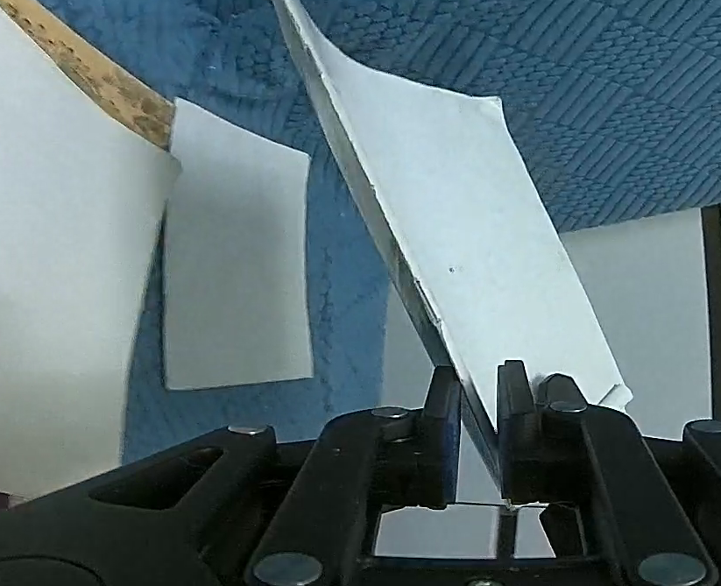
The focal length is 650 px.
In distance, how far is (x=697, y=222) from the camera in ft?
2.237

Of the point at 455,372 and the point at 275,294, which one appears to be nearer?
the point at 455,372

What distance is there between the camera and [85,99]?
0.300m

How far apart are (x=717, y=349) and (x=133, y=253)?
0.599 metres

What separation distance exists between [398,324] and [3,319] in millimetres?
589

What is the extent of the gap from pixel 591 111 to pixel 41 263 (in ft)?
1.413

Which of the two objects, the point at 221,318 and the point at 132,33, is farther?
the point at 221,318

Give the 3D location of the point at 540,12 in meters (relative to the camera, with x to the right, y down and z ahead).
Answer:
(0.118, -0.190, 0.407)

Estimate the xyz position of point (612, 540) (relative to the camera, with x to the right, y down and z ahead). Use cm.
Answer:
(2.7, 2.8, 6.6)

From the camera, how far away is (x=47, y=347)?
0.908ft

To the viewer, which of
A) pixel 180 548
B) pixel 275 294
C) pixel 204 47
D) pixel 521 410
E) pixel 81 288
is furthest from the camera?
pixel 275 294

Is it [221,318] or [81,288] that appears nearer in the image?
[81,288]

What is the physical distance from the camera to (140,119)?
1.201 ft

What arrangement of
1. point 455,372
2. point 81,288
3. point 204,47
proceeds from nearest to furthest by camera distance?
point 455,372, point 81,288, point 204,47

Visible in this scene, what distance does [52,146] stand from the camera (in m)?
0.279

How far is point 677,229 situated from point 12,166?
0.674 meters

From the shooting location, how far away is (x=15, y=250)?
260 millimetres

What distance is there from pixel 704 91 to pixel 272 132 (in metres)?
0.360

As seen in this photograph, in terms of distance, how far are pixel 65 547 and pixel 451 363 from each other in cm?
9.4

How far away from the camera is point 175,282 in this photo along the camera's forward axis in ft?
1.406

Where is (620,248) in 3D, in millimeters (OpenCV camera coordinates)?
(297, -50, 716)

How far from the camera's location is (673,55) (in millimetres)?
436

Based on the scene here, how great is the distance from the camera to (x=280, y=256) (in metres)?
0.542
